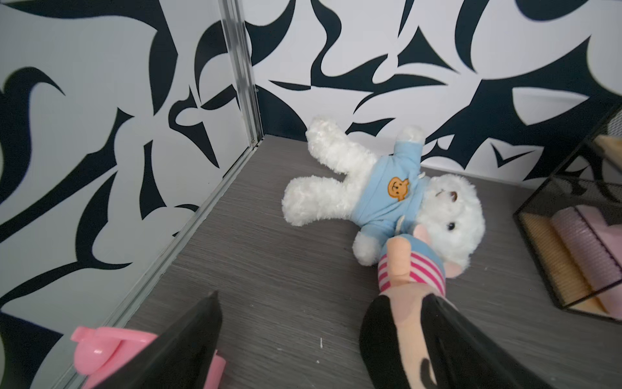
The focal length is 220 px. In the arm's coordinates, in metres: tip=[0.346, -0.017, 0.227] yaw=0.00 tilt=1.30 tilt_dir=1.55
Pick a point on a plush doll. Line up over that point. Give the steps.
Plush doll: pixel (385, 192)
Where the gripper would land: (308, 387)
Gap right in the picture ≈ 0.106 m
Gap up in the picture ≈ 0.188 m
Picture right, in the arm's axes = (cos(yaw), sin(yaw)) = (cos(0.00), sin(0.00)) = (1.000, 0.000)
Picture up, in the arm's axes = (-sin(yaw), cos(yaw)) = (0.000, 1.000)
Move = gap right × picture right + gap up × picture up = 0.106 × (1.000, 0.000) + 0.188 × (0.000, 1.000) = (0.106, 0.188) m
New position = tip + move = (0.346, -0.017) + (0.106, 0.188) = (0.452, 0.171) m
Distance to move = √(0.106² + 0.188²) = 0.216 m
Already lined up (within 0.02 m)? 0.216 ≥ 0.02, so no
